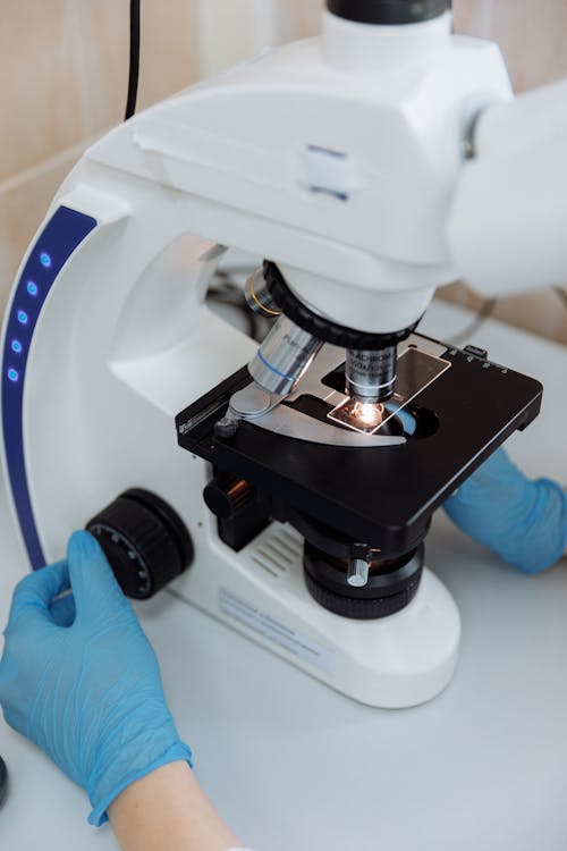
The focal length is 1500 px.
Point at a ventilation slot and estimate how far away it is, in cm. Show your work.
Pixel: (278, 552)
Endpoints: (254, 562), (302, 542)
Size in the image = √((302 - 254)² + (562 - 542)²) = 52 px
True size ≈ 2.6 cm
Depth = focal length × true size / size in the image = 1500 × 2.6 / 52 = 75.0 cm
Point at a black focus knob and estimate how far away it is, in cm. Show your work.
Pixel: (142, 541)
Endpoints: (119, 496), (164, 584)
Size in the image = √((164 - 119)² + (584 - 496)²) = 99 px
True size ≈ 5.1 cm
Depth = focal length × true size / size in the image = 1500 × 5.1 / 99 = 77.3 cm
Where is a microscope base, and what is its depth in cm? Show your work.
Pixel: (324, 634)
Endpoints: (191, 569), (451, 673)
Size in the image = √((451 - 191)² + (673 - 569)²) = 280 px
True size ≈ 14.1 cm
Depth = focal length × true size / size in the image = 1500 × 14.1 / 280 = 75.5 cm
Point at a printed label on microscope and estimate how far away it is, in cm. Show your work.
Pixel: (277, 632)
Endpoints: (219, 597), (333, 666)
Size in the image = √((333 - 219)² + (666 - 597)²) = 133 px
True size ≈ 6.8 cm
Depth = focal length × true size / size in the image = 1500 × 6.8 / 133 = 76.7 cm
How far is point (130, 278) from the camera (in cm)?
69.8
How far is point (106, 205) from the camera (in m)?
0.68
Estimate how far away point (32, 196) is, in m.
0.86
